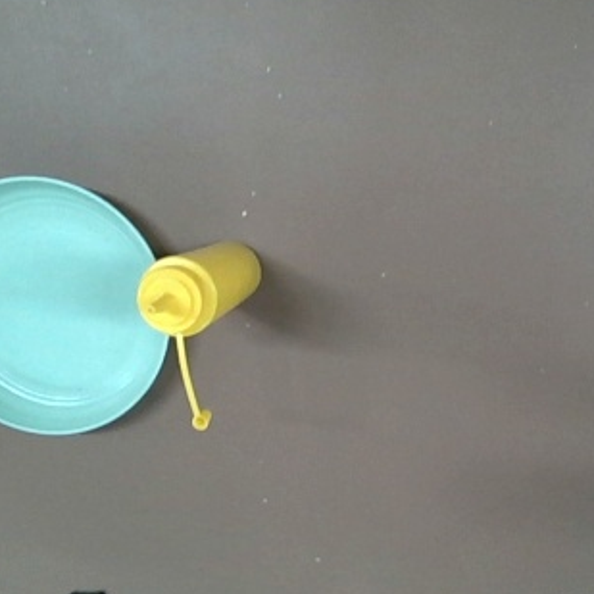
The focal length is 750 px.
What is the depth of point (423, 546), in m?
0.62
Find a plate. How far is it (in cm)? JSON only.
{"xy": [29, 268], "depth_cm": 57.5}
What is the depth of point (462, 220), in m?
0.56
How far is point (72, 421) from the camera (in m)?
0.58
